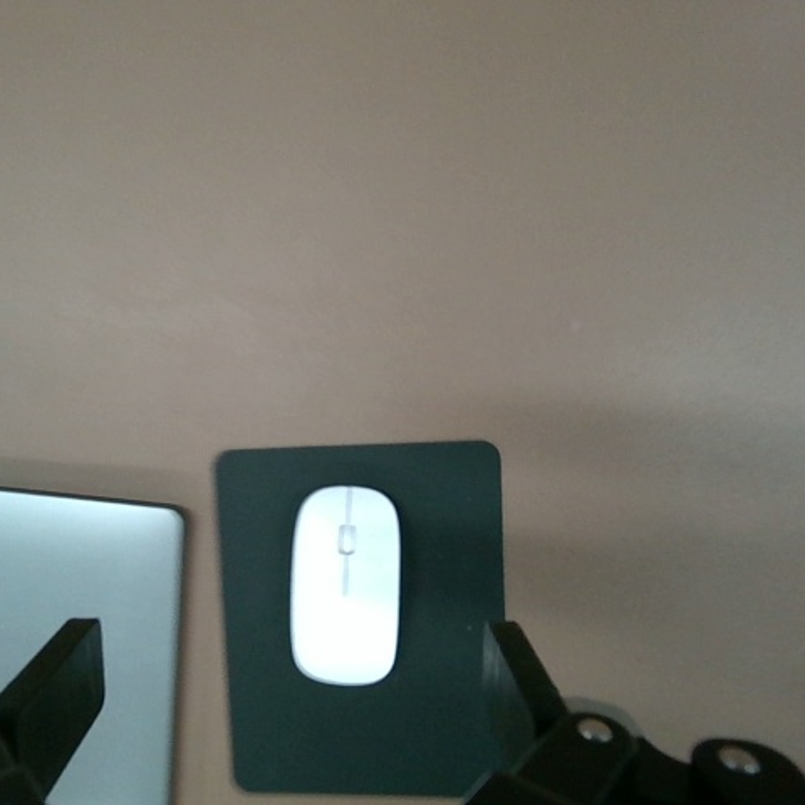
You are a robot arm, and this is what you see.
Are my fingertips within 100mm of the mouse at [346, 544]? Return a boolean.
False

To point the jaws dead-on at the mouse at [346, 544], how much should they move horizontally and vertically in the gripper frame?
Right 17mm, down 26mm

